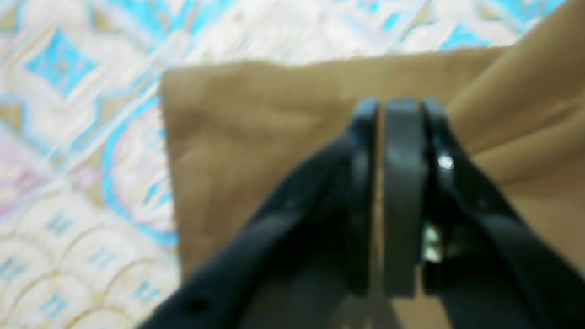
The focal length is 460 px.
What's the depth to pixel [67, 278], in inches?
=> 10.5 inches.
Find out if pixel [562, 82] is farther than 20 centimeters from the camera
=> Yes.
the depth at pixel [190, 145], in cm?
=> 28.4 centimeters.
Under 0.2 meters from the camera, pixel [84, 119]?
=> No.
